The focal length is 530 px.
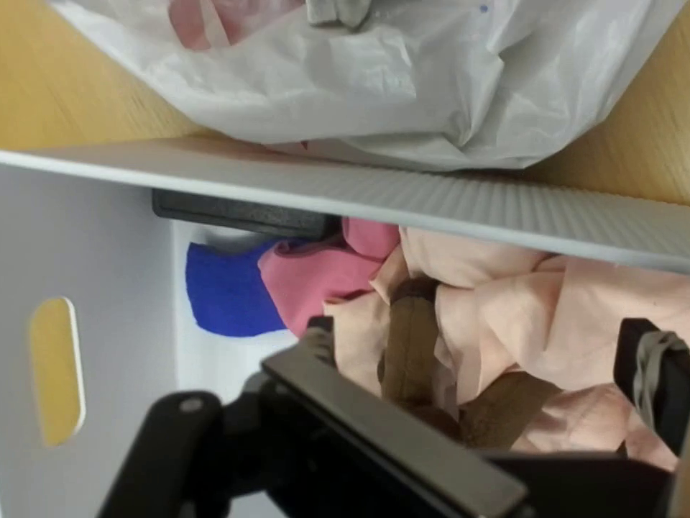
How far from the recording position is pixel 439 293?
0.27 metres

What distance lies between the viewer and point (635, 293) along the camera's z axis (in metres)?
0.20

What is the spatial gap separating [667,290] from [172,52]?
0.22m

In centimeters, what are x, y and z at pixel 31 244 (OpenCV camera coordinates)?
(-15.9, -0.7, 28.0)

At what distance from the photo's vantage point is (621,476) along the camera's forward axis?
8.6cm

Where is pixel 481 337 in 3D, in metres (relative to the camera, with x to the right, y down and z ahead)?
(0.062, 0.036, 0.237)

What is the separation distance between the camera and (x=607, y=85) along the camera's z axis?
0.774 ft

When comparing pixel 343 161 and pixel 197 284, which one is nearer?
pixel 343 161

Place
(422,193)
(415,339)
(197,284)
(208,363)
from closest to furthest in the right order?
(422,193), (415,339), (197,284), (208,363)

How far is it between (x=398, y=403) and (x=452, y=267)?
0.07 metres

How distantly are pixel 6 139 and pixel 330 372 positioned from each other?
0.44m

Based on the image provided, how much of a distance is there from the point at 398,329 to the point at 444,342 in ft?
0.08

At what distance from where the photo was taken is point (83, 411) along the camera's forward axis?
348mm

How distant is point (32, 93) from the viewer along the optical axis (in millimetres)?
418

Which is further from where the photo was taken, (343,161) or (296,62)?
(343,161)

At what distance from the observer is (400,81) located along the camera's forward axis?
0.788 ft

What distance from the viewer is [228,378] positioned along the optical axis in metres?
0.43

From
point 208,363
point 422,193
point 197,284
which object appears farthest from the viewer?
point 208,363

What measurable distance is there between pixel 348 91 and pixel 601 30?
119 millimetres

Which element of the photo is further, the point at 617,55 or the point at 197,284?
the point at 197,284

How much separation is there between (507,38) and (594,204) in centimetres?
8.9

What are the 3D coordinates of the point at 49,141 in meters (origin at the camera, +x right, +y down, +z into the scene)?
(-0.229, -0.092, 0.428)

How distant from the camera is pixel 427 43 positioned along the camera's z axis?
0.24 metres
